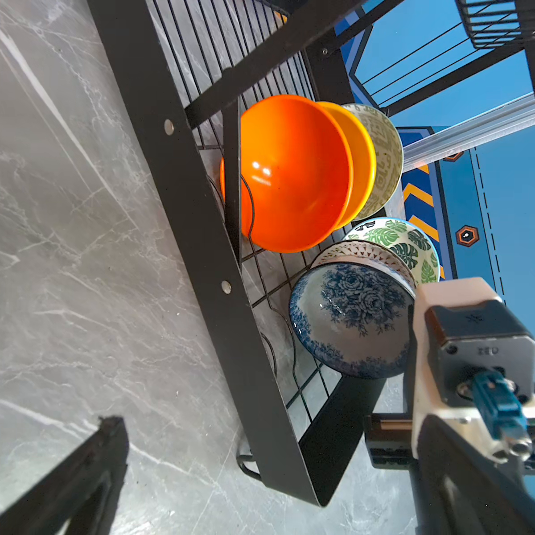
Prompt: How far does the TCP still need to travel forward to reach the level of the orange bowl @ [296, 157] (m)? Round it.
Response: Roughly 0.20 m.

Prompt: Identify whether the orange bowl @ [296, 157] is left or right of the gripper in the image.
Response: Right.

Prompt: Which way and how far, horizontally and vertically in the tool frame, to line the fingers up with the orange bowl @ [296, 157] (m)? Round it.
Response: 0.02 m to the right; 0.05 m up.

